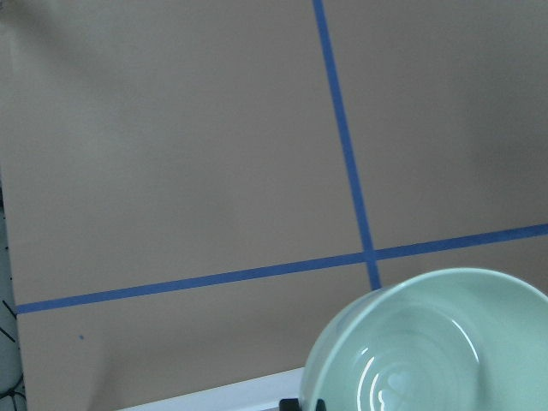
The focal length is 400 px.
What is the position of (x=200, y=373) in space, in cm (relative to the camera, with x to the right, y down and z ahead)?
(-7.5, 16.9, 40.5)

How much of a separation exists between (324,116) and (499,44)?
0.584 ft

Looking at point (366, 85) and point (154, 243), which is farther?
point (154, 243)

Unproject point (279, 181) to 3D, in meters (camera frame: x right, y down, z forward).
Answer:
(0.005, -0.026, 0.406)

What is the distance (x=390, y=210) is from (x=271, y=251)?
12.3 centimetres

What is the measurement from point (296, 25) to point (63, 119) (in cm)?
28.2

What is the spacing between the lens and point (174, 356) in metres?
0.411

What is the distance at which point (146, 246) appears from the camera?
42.6 cm

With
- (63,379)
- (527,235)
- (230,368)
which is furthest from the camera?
(63,379)

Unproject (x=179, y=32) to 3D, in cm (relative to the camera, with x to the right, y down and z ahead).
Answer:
(-10.5, -19.3, 43.9)

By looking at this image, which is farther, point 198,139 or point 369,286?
point 198,139

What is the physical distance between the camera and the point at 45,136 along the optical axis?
45.8 cm

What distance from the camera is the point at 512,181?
1.204 ft

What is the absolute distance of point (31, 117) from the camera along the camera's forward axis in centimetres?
46.4

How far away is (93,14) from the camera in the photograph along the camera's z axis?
1.510 ft

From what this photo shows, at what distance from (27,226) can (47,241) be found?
0.032 metres

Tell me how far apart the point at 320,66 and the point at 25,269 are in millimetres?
395

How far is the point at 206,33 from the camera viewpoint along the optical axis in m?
0.433

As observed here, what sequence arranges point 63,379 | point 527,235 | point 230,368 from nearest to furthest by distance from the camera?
1. point 527,235
2. point 230,368
3. point 63,379

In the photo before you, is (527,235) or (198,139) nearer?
(527,235)

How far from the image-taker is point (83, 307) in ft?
1.423

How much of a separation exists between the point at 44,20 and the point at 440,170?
1.576 feet

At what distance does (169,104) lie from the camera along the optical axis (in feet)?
1.425
